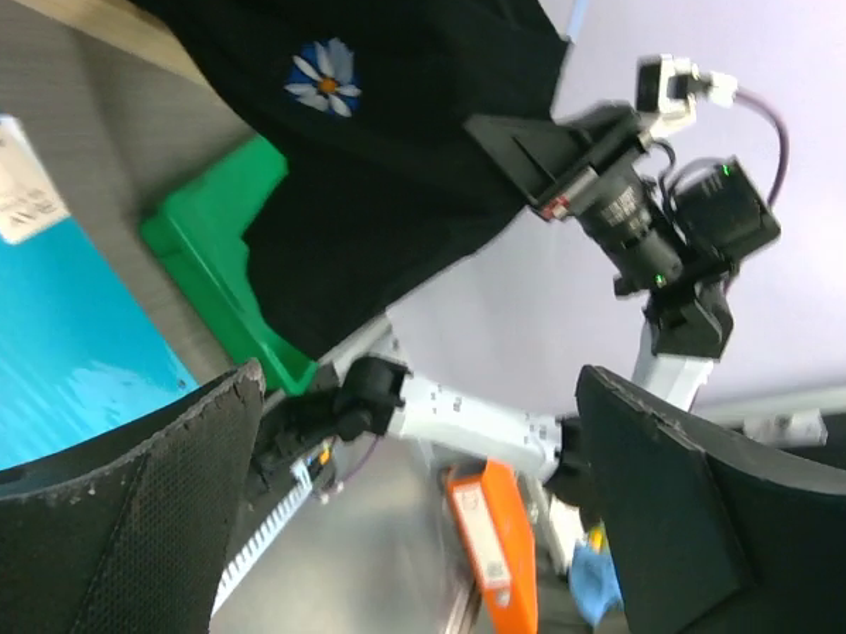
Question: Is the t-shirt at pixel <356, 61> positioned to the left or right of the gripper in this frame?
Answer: left

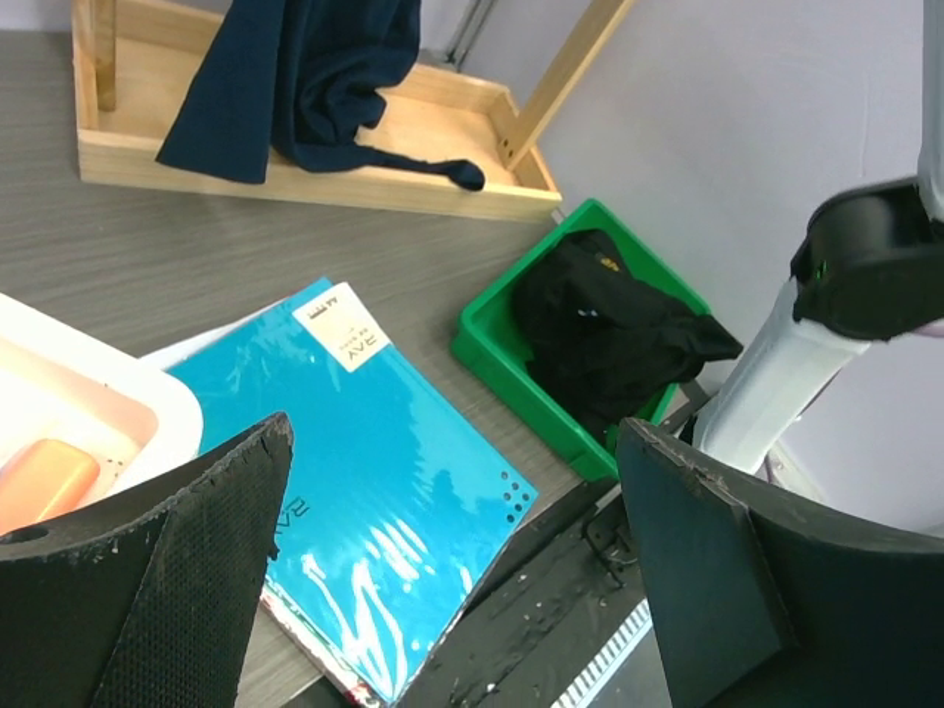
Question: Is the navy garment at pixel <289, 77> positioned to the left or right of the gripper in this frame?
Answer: left

